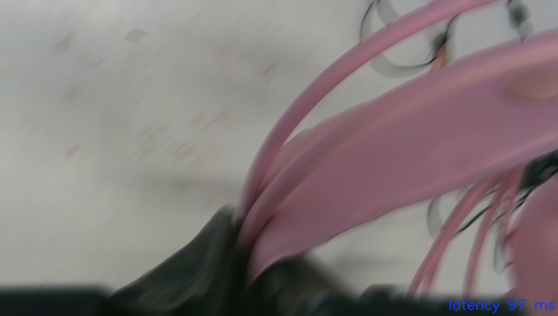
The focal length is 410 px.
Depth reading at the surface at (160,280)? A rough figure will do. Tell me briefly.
Roughly 8 cm from the viewpoint.
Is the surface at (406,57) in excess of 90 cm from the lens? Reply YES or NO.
NO
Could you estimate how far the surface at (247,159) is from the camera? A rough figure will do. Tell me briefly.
Depth: 41 cm.
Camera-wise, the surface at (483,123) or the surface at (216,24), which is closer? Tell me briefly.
Should be the surface at (483,123).
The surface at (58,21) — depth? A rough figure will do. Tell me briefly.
30 cm, roughly.
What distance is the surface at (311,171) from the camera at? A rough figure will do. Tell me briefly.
About 10 cm from the camera.
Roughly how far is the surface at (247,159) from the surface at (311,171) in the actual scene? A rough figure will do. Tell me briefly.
Estimated: 31 cm.
